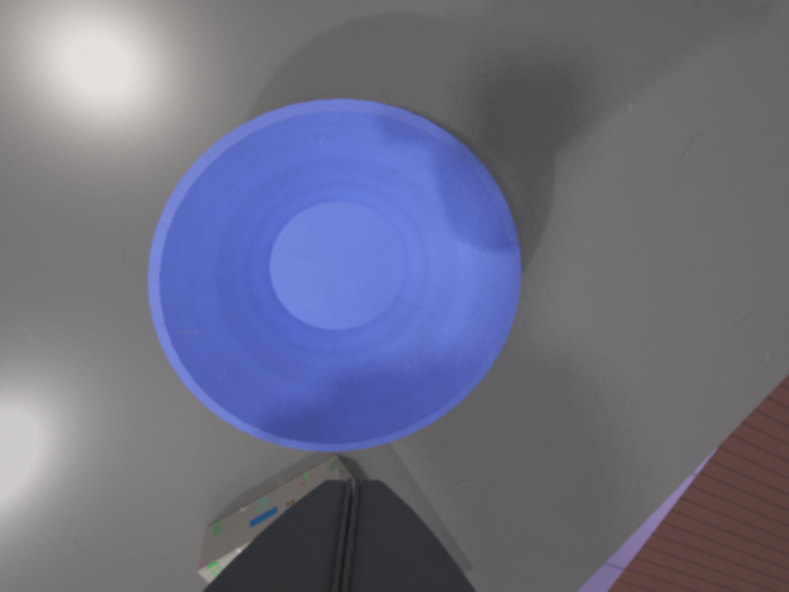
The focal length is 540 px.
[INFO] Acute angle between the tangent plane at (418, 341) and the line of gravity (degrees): 48
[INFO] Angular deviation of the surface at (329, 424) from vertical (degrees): 45
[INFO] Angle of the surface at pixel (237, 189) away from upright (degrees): 47
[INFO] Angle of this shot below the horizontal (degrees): 67
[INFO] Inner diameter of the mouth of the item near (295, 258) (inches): 3.9
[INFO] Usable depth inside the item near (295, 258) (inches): 1.0
